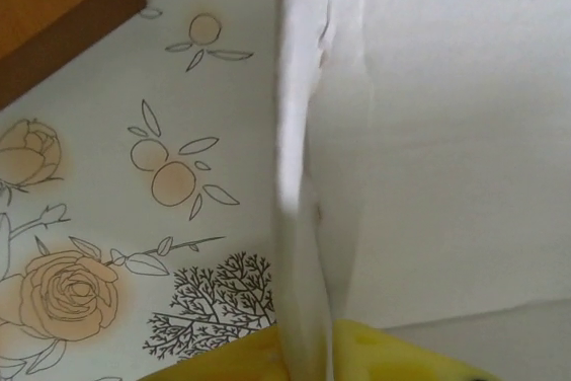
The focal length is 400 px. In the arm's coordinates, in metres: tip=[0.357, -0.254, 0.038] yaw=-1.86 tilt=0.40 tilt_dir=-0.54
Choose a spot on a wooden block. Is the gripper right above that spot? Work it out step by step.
Wooden block: pixel (48, 4)
Going straight down, the gripper lands at: (314, 341)
Gap right in the image ≈ -0.056 m
Gap up in the image ≈ 0.077 m
Image right, in the arm's axes = (cos(yaw), sin(yaw)) = (cos(-1.86), sin(-1.86)) = (-0.285, -0.958)
Image up, in the arm's axes = (-sin(yaw), cos(yaw)) = (0.958, -0.285)
Move = gap right · image right + gap up · image up = -0.056 · (-0.285, -0.958) + 0.077 · (0.958, -0.285) = (0.090, 0.032) m
Goal = tip + move = (0.357, -0.254) + (0.090, 0.032) = (0.447, -0.222) m
Length of the move = √(0.090² + 0.032²) = 0.096 m
Lined up (within 0.02 m)? 0.096 ≥ 0.02, so no
